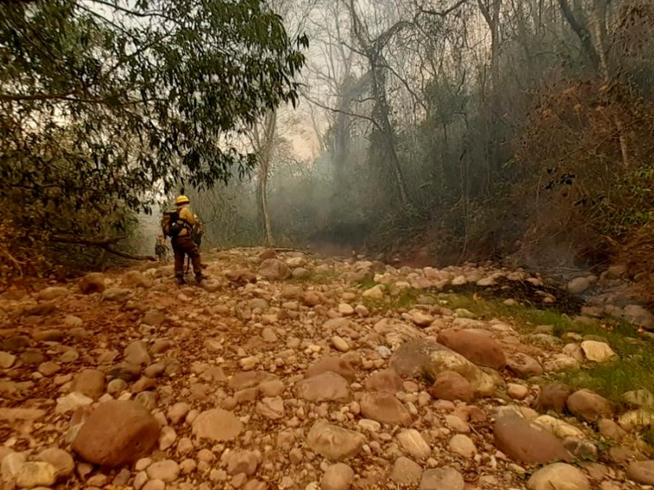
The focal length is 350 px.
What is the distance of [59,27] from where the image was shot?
254 cm

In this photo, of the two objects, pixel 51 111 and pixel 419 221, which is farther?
pixel 419 221

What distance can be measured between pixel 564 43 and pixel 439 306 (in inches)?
241

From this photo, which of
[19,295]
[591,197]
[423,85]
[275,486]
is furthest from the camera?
[423,85]

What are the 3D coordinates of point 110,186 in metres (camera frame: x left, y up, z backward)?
(2.15, 0.58, -3.29)

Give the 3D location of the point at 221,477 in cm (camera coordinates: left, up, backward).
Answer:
(51, -111, -164)

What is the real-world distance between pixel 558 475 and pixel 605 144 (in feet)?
19.0

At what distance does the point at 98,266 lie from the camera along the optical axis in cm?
608

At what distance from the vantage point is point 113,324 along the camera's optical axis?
3.17 metres

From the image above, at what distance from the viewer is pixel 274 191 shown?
1667 cm

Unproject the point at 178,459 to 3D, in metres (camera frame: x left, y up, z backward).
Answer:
(0.76, -1.08, -1.71)

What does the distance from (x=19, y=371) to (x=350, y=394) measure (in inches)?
89.6

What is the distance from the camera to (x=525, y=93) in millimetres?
7289

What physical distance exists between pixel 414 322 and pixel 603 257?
14.2 feet

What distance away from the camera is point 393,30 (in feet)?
30.3

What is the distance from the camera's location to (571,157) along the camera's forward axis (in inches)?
238

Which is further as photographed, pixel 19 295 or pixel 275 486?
pixel 19 295

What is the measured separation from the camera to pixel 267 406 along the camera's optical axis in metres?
2.20

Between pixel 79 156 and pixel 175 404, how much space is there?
2583 millimetres

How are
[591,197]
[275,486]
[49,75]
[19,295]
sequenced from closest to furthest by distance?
1. [275,486]
2. [49,75]
3. [19,295]
4. [591,197]

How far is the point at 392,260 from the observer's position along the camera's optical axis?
411 inches

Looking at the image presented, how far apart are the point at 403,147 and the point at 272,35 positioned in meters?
9.23

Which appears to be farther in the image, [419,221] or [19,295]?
[419,221]
